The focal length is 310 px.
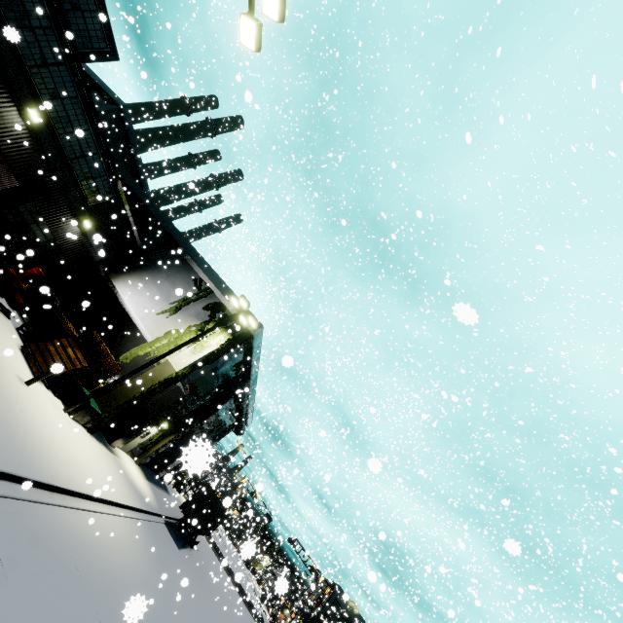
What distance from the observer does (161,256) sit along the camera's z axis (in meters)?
23.2

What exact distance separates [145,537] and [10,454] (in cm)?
1100

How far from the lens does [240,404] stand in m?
27.0

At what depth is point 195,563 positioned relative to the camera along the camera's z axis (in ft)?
78.2

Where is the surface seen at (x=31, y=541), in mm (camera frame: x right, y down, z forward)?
(-6201, 5101, 6902)

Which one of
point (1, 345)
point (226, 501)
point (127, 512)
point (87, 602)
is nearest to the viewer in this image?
point (226, 501)

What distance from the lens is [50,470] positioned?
30.0ft

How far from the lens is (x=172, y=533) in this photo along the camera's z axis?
73.7 ft

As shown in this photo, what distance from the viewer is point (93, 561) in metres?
9.05

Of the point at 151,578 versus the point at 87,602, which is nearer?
the point at 87,602

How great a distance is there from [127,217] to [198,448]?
2237 cm

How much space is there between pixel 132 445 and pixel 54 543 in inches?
640

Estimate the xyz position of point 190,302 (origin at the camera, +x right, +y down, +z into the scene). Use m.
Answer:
(-8.29, -0.63, 21.30)

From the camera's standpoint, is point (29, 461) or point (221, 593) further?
point (221, 593)

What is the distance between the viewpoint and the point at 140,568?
12289 millimetres

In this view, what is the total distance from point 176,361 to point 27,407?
8.06 metres

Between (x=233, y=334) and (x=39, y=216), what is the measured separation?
12.0 m

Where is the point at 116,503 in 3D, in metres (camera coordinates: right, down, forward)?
(-8.40, 8.27, 13.41)

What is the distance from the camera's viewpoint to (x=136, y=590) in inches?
420

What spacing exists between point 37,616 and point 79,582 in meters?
2.31

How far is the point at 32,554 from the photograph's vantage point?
668 cm

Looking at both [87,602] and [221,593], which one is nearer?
[87,602]

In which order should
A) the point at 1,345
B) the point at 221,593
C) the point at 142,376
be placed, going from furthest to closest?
1. the point at 221,593
2. the point at 142,376
3. the point at 1,345
